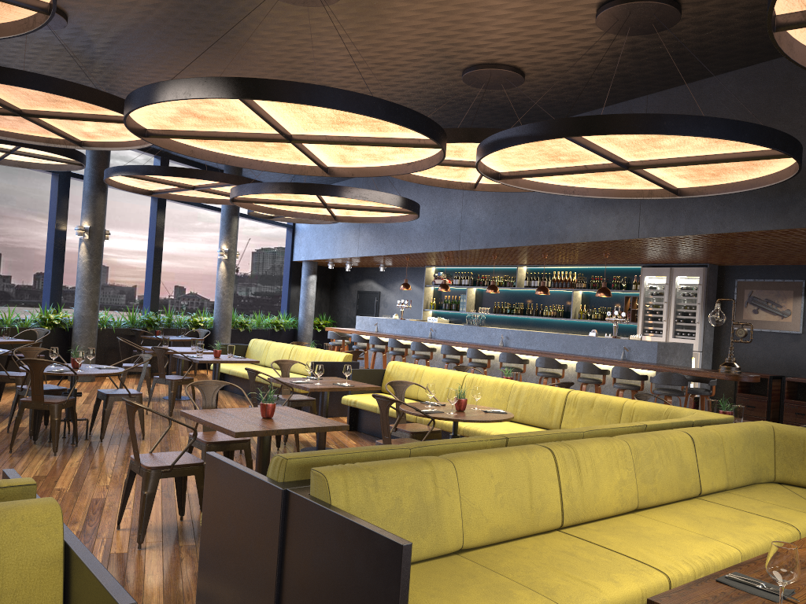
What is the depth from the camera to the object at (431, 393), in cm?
626.9
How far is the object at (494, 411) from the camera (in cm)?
621.1
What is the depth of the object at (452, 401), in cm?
592.7
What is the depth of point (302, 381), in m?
7.447
